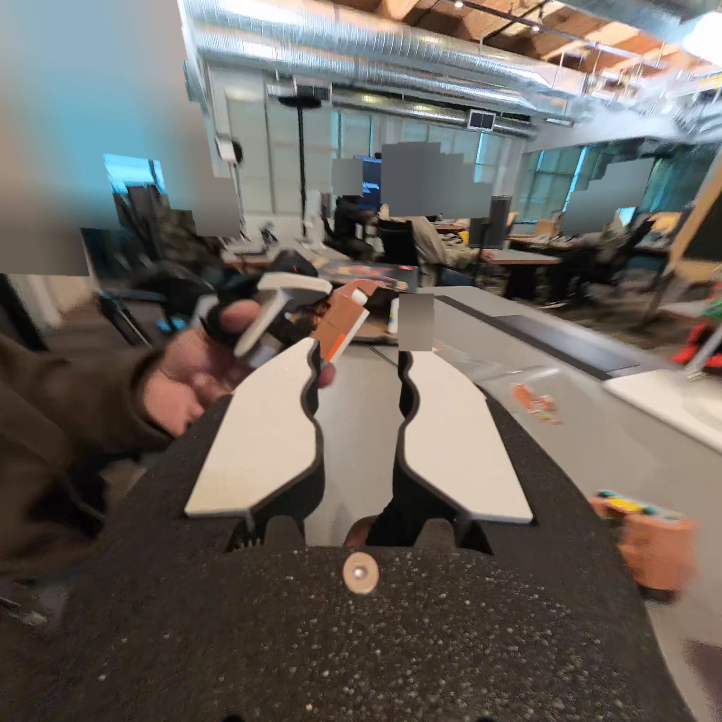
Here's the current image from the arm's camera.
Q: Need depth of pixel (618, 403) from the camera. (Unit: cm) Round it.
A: Somewhere near 39 cm.
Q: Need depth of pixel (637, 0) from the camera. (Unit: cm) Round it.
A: Somewhere near 246 cm.
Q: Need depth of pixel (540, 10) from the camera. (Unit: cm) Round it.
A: Somewhere near 366 cm.
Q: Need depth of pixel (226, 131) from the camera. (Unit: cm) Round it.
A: Somewhere near 493 cm.
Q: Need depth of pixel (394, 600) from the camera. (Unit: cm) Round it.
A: Somewhere near 5 cm.
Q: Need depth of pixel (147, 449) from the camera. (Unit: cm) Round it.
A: Somewhere near 25 cm.
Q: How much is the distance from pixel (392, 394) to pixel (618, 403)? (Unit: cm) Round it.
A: That's roughly 29 cm.
